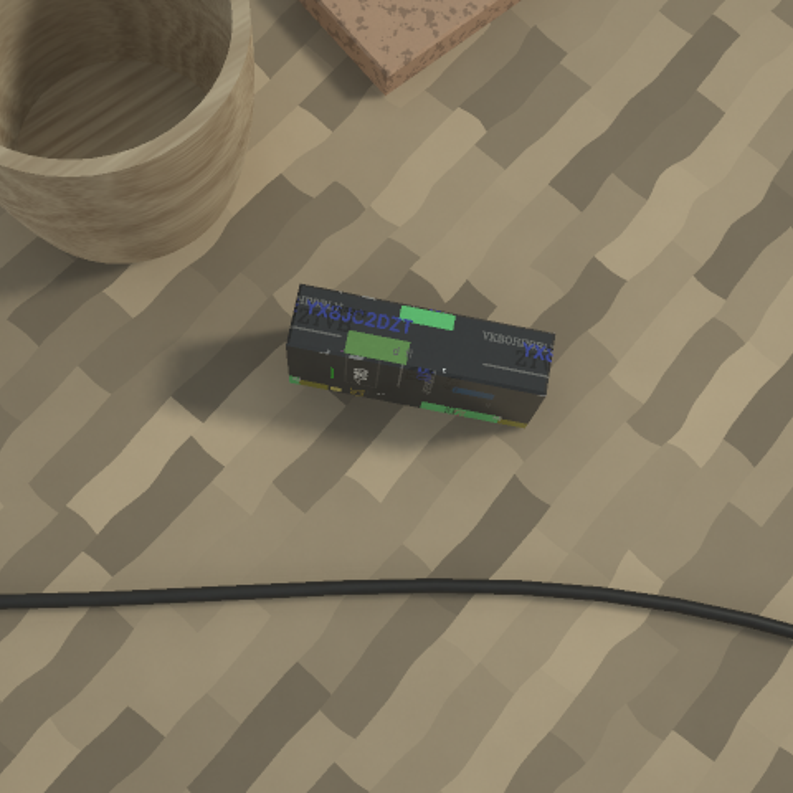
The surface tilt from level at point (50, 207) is 88 deg.
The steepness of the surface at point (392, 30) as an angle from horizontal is 0 deg.
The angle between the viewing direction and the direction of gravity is 17 deg.
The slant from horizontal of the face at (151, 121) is 0 deg.
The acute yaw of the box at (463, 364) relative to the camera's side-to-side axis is 10 deg.
